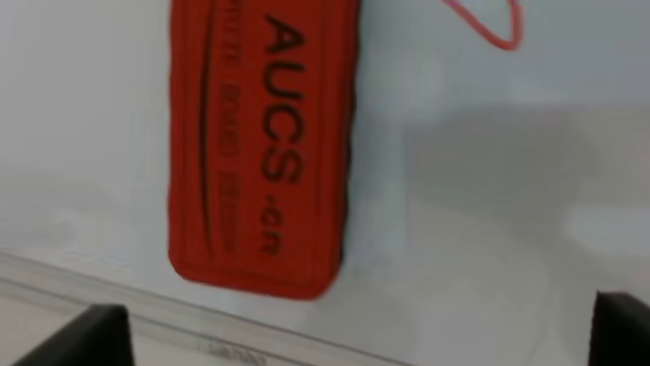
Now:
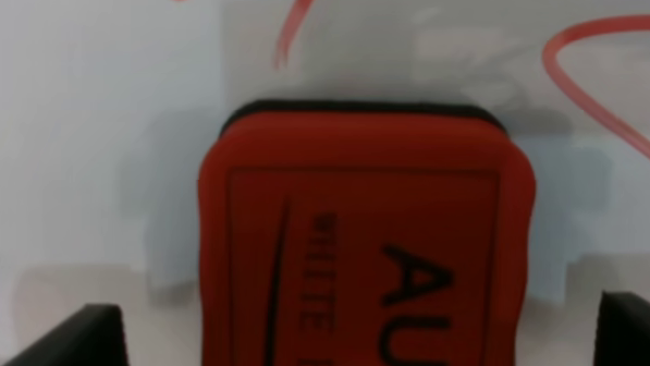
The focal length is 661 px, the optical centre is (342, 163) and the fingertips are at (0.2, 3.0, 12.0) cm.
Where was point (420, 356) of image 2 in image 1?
[287, 88]
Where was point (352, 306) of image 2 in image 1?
[249, 52]
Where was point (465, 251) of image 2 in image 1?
[310, 23]
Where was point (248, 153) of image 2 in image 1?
out of view
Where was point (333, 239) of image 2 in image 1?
[239, 9]
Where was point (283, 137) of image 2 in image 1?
out of view
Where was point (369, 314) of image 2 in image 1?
[258, 57]
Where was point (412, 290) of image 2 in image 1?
[282, 45]
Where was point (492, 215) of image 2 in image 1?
[323, 1]
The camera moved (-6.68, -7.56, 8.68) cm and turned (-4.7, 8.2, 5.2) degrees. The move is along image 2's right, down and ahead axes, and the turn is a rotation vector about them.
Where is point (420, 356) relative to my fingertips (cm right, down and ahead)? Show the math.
In image 1: (287, 88)
Lens distortion: small
Corrected for the turn = (287, 88) rotated by (4.7, -8.2, -5.2) degrees = (179, 40)
Disparity in y = 40 - 356 = -316 px
Pixels from centre = 40 - 163 = -123 px
Depth = (focal length · move down - pixels from centre · move ahead) / disparity = (661 · (-7.56) - (-123) · 8.68) / (-316) = (-4997.16 - (-1067.64)) / (-316) = -3929.52 / (-316) = 12.4 cm
Right of the camera = (x - centre x) · depth / focal length = (420 - 342) · 12.4 / 661 = 1.5 cm
Down from the camera = (y - centre y) · depth / focal length = (356 - 163) · 12.4 / 661 = 3.6 cm
From the fingertips = (right, down, depth) - fingertips = (1.5, 3.6, 12.4) - (0.2, 3.0, 12.0) = (1.3, 0.6, 0.4) cm
If I closed now, would that point be between the fingertips? yes
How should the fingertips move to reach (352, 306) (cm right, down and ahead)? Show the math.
In image 1: (249, 52)
Lens distortion: small
Corrected for the turn = (249, 52) rotated by (4.7, -8.2, -5.2) degrees = (135, 5)
Disparity in y = 5 - 306 = -301 px
Pixels from centre = 5 - 163 = -158 px
Depth = (focal length · move down - pixels from centre · move ahead) / disparity = (661 · (-7.56) - (-158) · 8.68) / (-301) = (-4997.16 - (-1371.44)) / (-301) = -3625.72 / (-301) = 12.0 cm
Right of the camera = (x - centre x) · depth / focal length = (352 - 342) · 12.0 / 661 = 0.2 cm
Down from the camera = (y - centre y) · depth / focal length = (306 - 163) · 12.0 / 661 = 2.6 cm
From the fingertips = (right, down, depth) - fingertips = (0.2, 2.6, 12.0) - (0.2, 3.0, 12.0) = (0.0, -0.4, 0.0) cm
If I closed now, would that point be between the fingertips? yes
